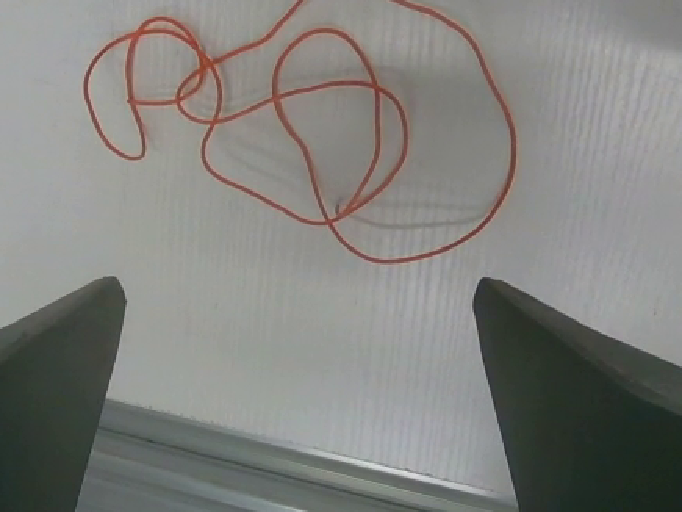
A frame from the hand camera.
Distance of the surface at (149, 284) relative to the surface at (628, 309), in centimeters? about 22.4 centimeters
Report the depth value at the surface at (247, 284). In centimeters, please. about 29.8 centimeters
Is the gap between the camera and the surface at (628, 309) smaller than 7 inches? no
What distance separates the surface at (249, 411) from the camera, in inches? about 12.7 inches
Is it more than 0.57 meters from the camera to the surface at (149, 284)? no
